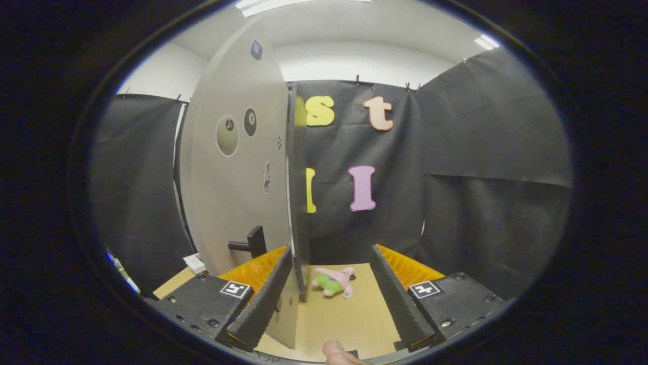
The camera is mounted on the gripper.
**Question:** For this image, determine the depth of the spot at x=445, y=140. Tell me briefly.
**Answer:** Estimated at 70.5 centimeters.

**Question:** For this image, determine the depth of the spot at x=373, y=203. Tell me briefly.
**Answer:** Estimated at 97.4 centimeters.

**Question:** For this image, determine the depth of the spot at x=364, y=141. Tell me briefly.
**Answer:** Estimated at 95.3 centimeters.

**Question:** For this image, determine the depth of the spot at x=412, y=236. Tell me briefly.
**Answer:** Estimated at 94.4 centimeters.

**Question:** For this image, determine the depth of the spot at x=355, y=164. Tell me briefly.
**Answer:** Estimated at 96.5 centimeters.

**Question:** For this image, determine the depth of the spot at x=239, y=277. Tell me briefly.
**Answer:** Estimated at 8.4 centimeters.

